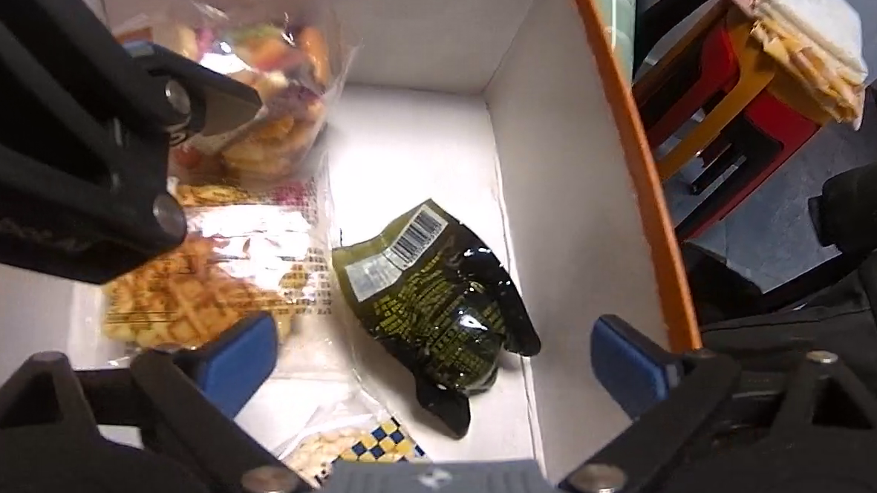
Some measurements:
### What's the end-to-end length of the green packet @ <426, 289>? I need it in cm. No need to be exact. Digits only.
9

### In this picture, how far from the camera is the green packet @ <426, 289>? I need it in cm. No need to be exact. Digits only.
24

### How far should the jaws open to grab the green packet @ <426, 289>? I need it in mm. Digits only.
61

